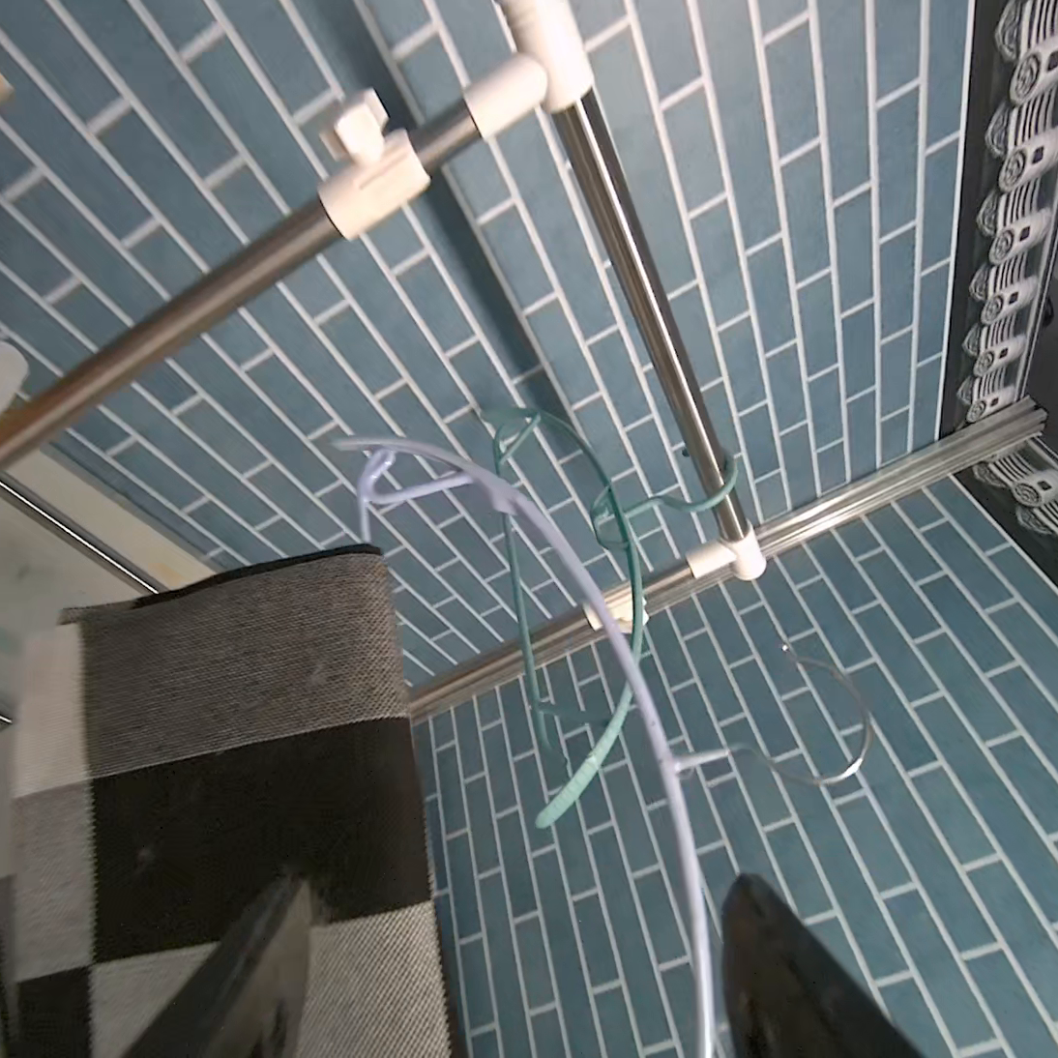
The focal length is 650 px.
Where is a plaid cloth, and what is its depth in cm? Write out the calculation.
Location: (216, 733)
Edges: (12, 850), (421, 797)
Apparent size = sqrt((421 - 12)**2 + (850 - 797)**2) = 412 px
Real size ~ 18.7 cm
Distance = focal length * real size / apparent size = 650 * 18.7 / 412 = 29.5 cm
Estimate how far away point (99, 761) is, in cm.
30.6
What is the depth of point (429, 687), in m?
1.015
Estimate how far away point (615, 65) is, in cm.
45.8
